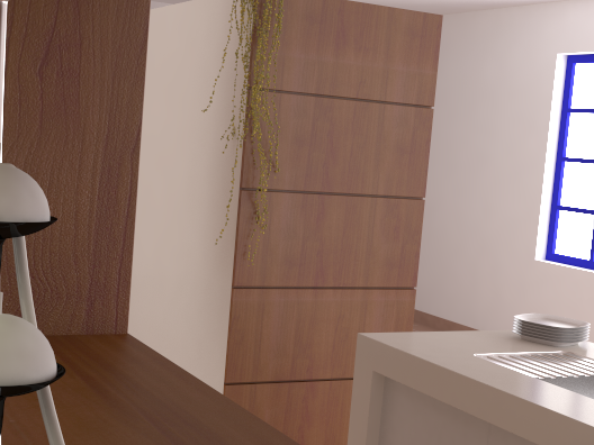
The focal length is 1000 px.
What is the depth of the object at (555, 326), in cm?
341.4
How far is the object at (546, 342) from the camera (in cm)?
341.8
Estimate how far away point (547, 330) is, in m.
3.40
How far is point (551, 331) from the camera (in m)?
3.41
